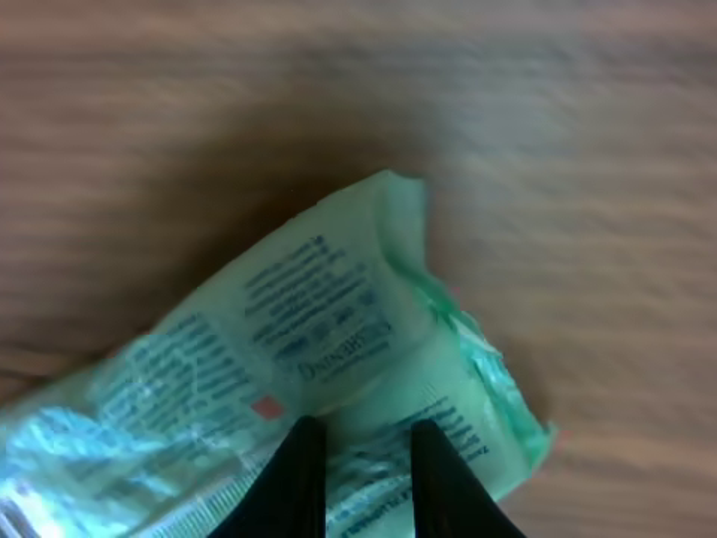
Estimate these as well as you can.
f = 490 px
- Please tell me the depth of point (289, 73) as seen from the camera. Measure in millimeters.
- 106 mm.
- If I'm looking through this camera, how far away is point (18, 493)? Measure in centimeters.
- 11.2 cm.
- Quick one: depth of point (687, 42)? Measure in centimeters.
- 10.0 cm.
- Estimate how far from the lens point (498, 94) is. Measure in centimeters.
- 10.4 cm.
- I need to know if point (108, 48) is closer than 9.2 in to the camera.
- Yes.
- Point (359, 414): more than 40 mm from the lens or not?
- Yes.
